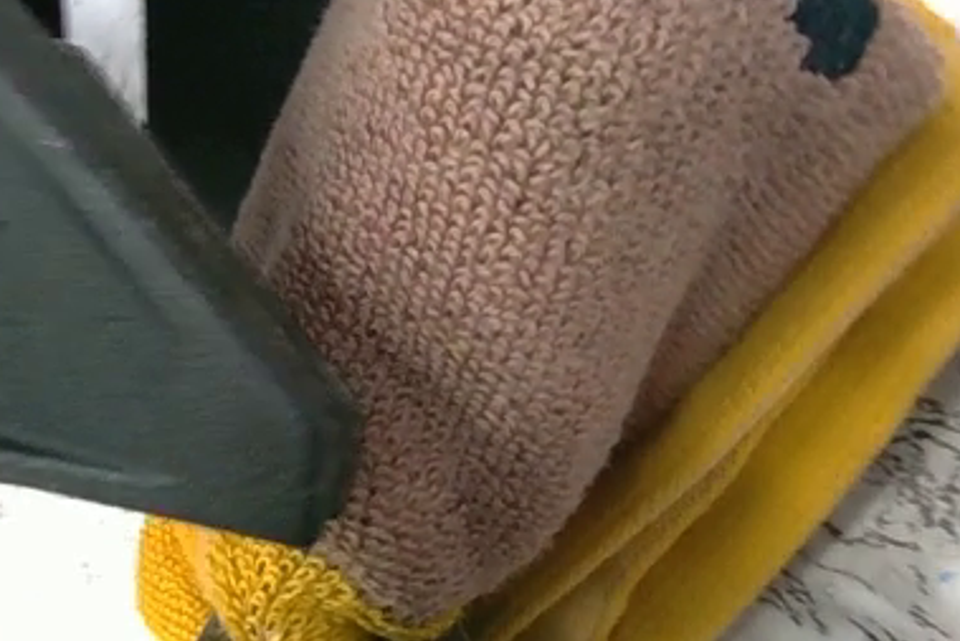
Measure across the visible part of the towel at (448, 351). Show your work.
Physical size: about 7.1 cm
Edge pixels: (251, 189), (750, 599)
Size in pixels = sqrt((750 - 251)^2 + (599 - 189)^2) = 646 px
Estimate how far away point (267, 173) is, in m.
0.107
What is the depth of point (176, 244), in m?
0.085
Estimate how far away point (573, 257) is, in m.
0.091
